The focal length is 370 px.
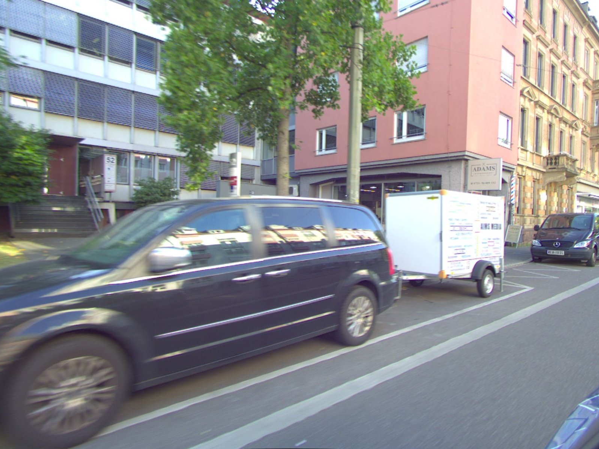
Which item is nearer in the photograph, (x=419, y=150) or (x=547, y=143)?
(x=419, y=150)

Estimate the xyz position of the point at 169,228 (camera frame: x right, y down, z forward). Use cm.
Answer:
(-109, 3, 309)

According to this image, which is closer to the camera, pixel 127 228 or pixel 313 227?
pixel 127 228

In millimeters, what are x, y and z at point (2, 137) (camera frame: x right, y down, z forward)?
(-8843, -2490, 10854)

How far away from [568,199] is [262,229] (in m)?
30.1

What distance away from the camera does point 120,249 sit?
3003 millimetres

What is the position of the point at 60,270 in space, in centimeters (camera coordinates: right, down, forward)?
(-192, 36, 295)

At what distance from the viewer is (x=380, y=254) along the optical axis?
4843mm

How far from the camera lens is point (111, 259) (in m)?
2.88

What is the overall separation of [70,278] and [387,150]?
17.4 m

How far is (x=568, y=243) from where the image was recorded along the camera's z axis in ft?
42.9

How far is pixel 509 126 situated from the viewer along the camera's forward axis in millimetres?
18941

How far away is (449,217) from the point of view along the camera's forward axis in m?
6.90

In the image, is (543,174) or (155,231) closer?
(155,231)

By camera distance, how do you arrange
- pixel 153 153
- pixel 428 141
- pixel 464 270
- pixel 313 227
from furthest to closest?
pixel 153 153 > pixel 428 141 > pixel 464 270 > pixel 313 227

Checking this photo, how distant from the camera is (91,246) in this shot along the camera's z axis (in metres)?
3.41

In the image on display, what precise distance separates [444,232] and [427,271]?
0.80 m

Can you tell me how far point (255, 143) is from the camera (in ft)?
89.1

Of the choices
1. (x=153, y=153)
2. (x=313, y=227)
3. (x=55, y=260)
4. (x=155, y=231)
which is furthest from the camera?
(x=153, y=153)

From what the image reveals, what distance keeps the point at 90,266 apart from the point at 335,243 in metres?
2.52

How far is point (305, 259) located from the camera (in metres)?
3.80

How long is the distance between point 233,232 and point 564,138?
29985 millimetres

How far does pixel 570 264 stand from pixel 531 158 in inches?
401
